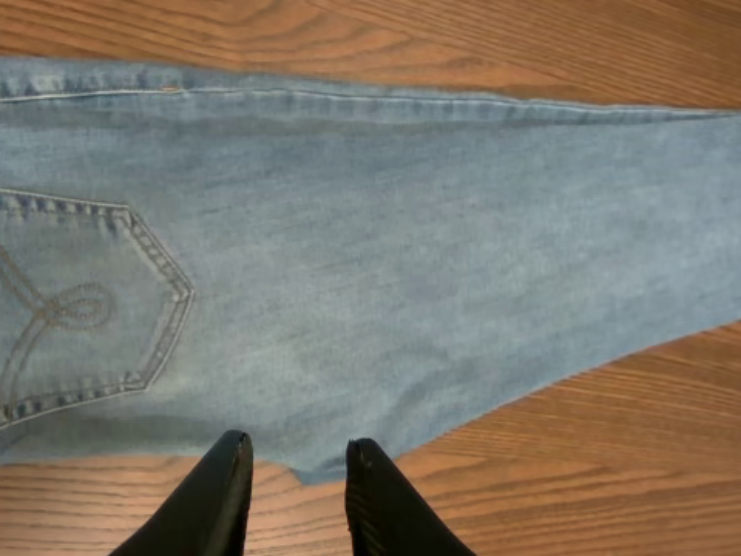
How far in front of the end effector tip, along its axis, is the back pocket?
0.188 m.
Tell me the sideways distance I'd have to cover to line up with the back pocket.
0.153 m to the left.
How far past the fingertips, in the pointing direction, is the jeans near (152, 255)?
0.210 m.
Does the end effector have to travel left to line up with the jeans? Write 1 for yes and 0 for no.
1
